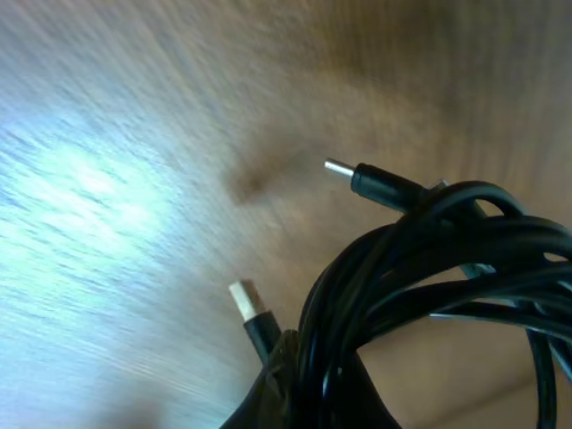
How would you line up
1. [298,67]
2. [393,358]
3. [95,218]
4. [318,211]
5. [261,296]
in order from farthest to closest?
[393,358] → [261,296] → [318,211] → [95,218] → [298,67]

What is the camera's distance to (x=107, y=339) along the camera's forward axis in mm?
173

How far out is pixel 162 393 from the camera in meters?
0.235

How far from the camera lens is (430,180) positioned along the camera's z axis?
149mm

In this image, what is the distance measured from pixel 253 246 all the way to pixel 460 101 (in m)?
0.090

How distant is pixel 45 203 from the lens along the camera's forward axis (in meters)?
0.112

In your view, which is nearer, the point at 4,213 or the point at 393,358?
the point at 4,213

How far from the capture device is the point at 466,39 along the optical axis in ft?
0.345

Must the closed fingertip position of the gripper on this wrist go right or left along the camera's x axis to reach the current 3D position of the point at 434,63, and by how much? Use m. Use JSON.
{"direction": "right", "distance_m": 0.035}

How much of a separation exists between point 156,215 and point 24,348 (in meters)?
0.089

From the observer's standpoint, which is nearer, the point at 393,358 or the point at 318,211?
the point at 318,211

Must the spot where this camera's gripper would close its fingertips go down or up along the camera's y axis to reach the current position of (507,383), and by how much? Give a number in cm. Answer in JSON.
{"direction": "down", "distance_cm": 25.9}

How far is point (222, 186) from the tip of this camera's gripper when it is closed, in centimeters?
5.9

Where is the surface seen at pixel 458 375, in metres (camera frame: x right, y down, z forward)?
(0.218, 0.204, 0.468)

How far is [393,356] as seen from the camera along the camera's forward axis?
0.325 meters

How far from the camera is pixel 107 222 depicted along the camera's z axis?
12.3cm

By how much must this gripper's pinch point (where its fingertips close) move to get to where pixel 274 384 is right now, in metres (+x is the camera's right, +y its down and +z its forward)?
(-0.010, -0.004, -0.028)

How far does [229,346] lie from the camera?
0.693 ft

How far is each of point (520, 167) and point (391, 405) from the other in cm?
40.7

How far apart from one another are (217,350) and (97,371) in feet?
0.185

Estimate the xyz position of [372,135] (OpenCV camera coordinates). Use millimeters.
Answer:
(28, -26, 124)

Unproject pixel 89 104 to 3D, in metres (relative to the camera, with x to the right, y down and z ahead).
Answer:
(-0.045, -0.026, 0.094)

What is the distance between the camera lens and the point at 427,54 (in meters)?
0.106

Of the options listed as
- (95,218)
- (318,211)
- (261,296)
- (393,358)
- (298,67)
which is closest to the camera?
(298,67)

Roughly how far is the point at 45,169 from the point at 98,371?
12.7 cm

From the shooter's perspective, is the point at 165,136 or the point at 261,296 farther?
the point at 261,296

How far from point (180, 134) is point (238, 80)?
2.2 centimetres
